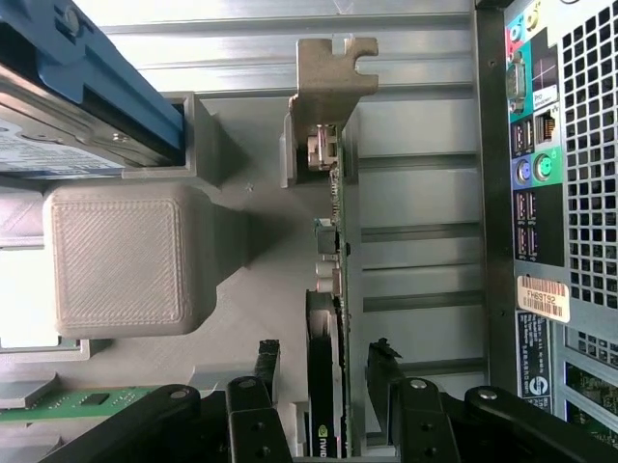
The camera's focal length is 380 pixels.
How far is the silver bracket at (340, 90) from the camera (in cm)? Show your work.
Actual size ≈ 1.9 cm
Endpoints: (297, 90), (376, 90)
Apparent size = 376 - 297 = 79 px
Depth = focal length × actual size / apparent size = 380 × 1.9 / 79 = 9.1 cm
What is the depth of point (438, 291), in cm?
21.8
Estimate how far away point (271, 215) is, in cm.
21.1
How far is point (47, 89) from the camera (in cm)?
8.1
